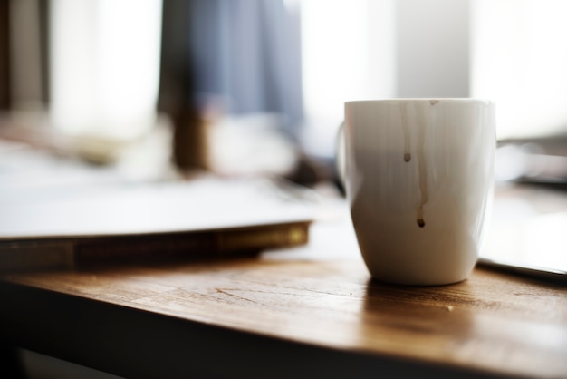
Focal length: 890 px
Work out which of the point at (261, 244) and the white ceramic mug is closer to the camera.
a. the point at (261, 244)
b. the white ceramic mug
b.
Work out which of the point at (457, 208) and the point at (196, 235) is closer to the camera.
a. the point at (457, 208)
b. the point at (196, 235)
a.
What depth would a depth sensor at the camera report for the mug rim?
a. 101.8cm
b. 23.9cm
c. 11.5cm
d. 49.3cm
d.
